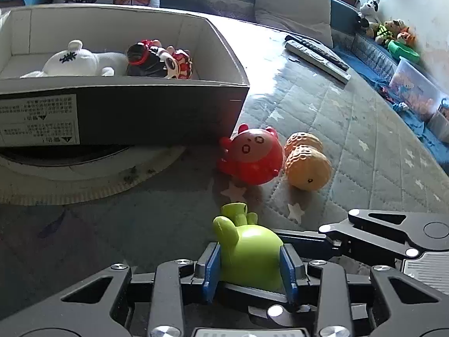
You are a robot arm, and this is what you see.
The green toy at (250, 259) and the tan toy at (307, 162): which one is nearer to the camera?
the green toy
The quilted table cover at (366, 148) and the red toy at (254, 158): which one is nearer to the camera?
the red toy
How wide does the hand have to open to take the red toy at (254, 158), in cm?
5.4 cm
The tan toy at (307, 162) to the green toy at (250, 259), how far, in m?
0.134 m
